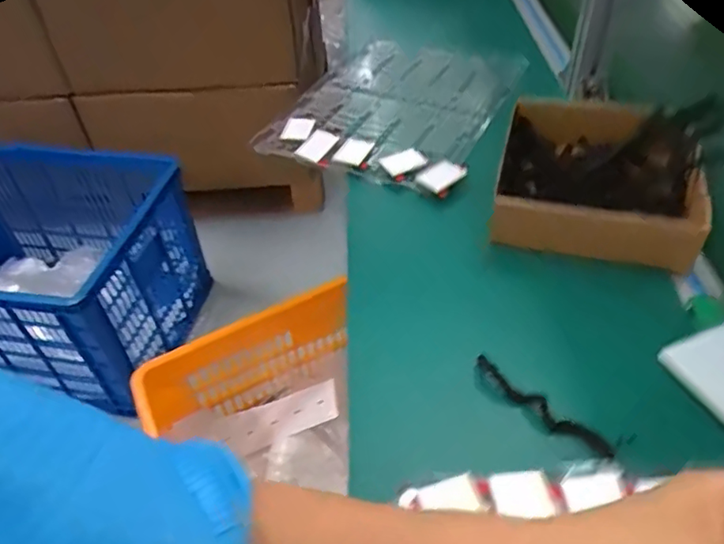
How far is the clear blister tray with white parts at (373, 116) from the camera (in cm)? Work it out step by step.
Edges: (252, 144), (527, 63)
Physical size ≈ 38.3 cm
Apparent size = √((527 - 252)² + (144 - 63)²) = 287 px
Focal length ≈ 580 px
Distance = focal length · physical size / apparent size = 580 · 38.3 / 287 = 77.4 cm
